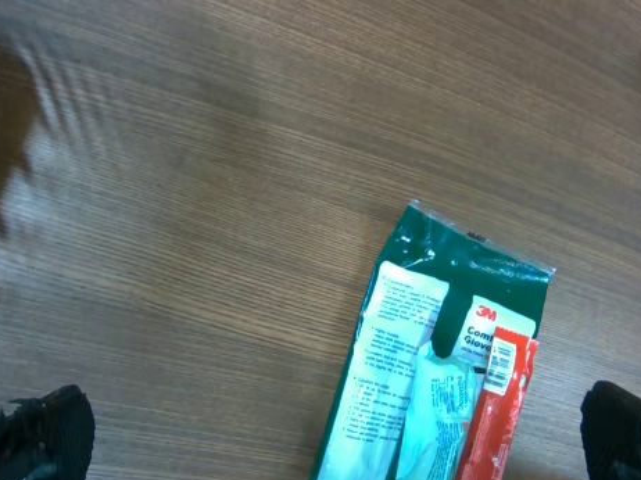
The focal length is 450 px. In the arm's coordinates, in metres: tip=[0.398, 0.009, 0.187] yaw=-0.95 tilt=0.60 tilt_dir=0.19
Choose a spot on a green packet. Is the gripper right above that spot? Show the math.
Green packet: at (453, 289)
Spot straight below the gripper: (260, 327)
Offset right in the picture: about 0.130 m
Offset up in the picture: about 0.026 m
Picture right, in the arm's axes = (cos(yaw), sin(yaw)) = (cos(-0.95), sin(-0.95)) = (0.582, -0.813)
Picture up, in the arm's axes = (-sin(yaw), cos(yaw)) = (0.813, 0.582)
Move = offset right * picture right + offset up * picture up = 0.130 * (0.582, -0.813) + 0.026 * (0.813, 0.582) = (0.097, -0.091) m
Goal = tip + move = (0.398, 0.009) + (0.097, -0.091) = (0.495, -0.082) m
Distance to move = sqrt(0.097^2 + (-0.091)^2) = 0.133 m
Lined up (within 0.02 m)? 0.133 >= 0.02, so no
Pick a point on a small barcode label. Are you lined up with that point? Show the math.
Small barcode label: at (502, 358)
Spot straight below the gripper: (260, 327)
Offset right in the picture: about 0.145 m
Offset up in the picture: about -0.018 m
Picture right, in the arm's axes = (cos(yaw), sin(yaw)) = (cos(-0.95), sin(-0.95)) = (0.582, -0.813)
Picture up, in the arm's axes = (-sin(yaw), cos(yaw)) = (0.813, 0.582)
Move = offset right * picture right + offset up * picture up = 0.145 * (0.582, -0.813) + (-0.018) * (0.813, 0.582) = (0.070, -0.128) m
Goal = tip + move = (0.398, 0.009) + (0.070, -0.128) = (0.468, -0.119) m
Distance to move = sqrt(0.070^2 + (-0.128)^2) = 0.146 m
Lined up (within 0.02 m)? 0.146 >= 0.02, so no
